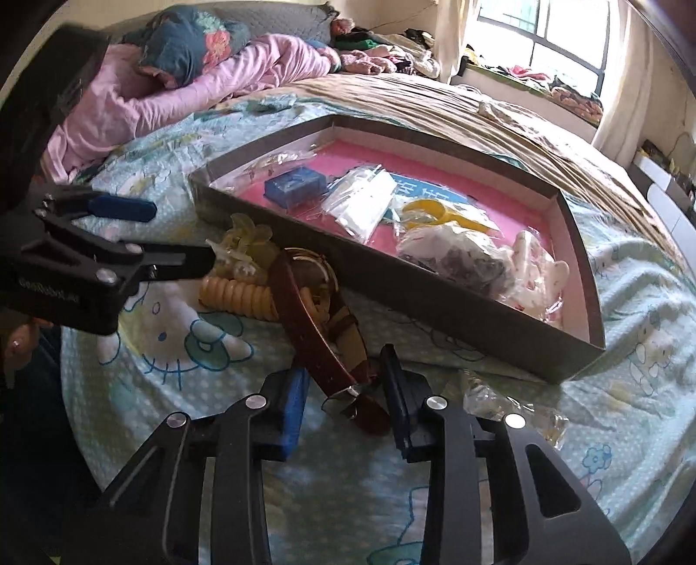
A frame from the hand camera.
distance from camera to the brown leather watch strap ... 101 mm
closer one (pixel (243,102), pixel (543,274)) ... Pixel (543,274)
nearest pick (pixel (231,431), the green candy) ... Green candy not visible
